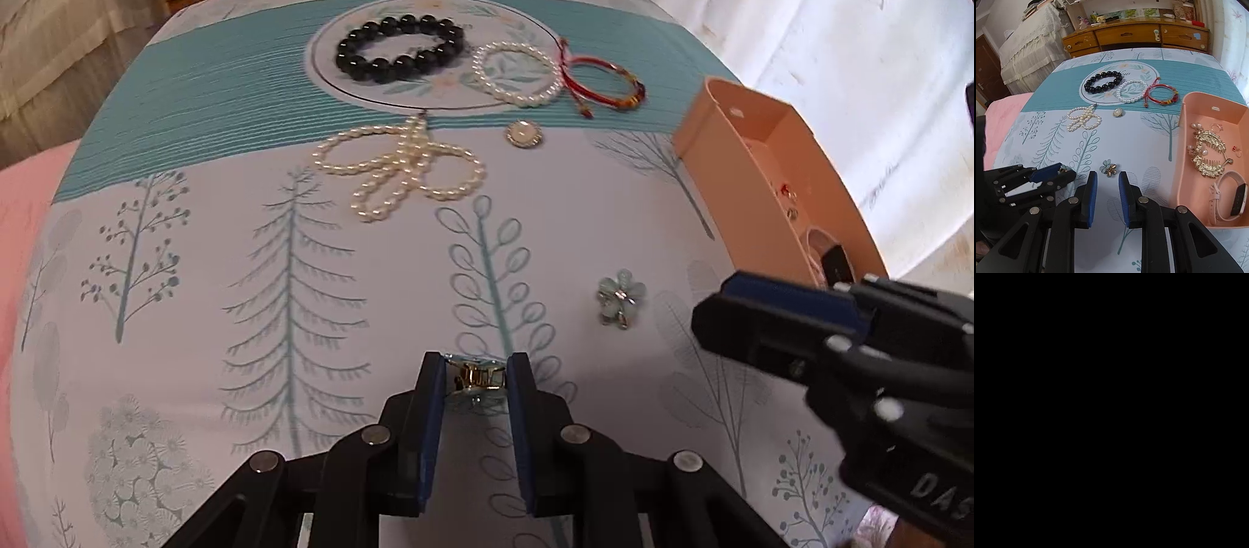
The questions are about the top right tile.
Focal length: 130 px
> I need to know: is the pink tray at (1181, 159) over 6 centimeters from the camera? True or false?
True.
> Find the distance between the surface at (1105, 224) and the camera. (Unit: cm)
13
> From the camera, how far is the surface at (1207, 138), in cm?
15
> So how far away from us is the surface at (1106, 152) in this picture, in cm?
19
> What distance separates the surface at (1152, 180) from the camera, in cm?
15
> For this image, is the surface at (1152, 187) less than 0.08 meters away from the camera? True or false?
False.
